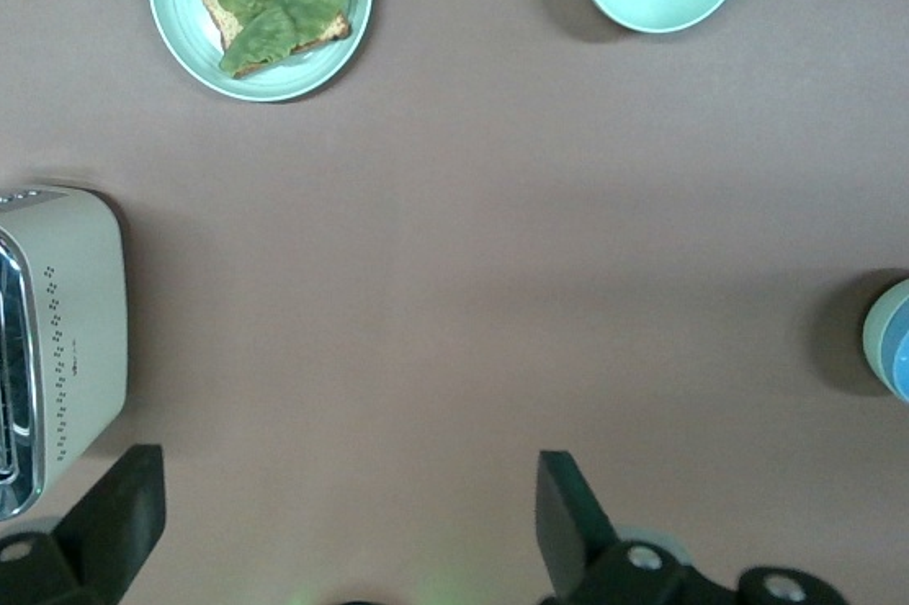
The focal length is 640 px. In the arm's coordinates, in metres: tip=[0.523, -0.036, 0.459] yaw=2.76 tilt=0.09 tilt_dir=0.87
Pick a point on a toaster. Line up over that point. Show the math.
Toaster: pixel (10, 275)
Spot straight below the gripper: (394, 226)
Offset right in the picture ~ -0.275 m
Offset up in the picture ~ -0.007 m
Picture right, in the arm's axes = (cos(yaw), sin(yaw)) = (cos(2.76), sin(2.76)) = (-0.928, 0.372)
Picture up, in the arm's axes = (-sin(yaw), cos(yaw)) = (-0.372, -0.928)
Move = offset right * picture right + offset up * picture up = -0.275 * (-0.928, 0.372) + (-0.007) * (-0.372, -0.928) = (0.258, -0.096) m
New position = tip + move = (0.523, -0.036) + (0.258, -0.096) = (0.781, -0.132) m
Distance to move = sqrt(0.258**2 + (-0.096)**2) = 0.275 m
Already lined up (within 0.02 m)? 0.275 >= 0.02, so no
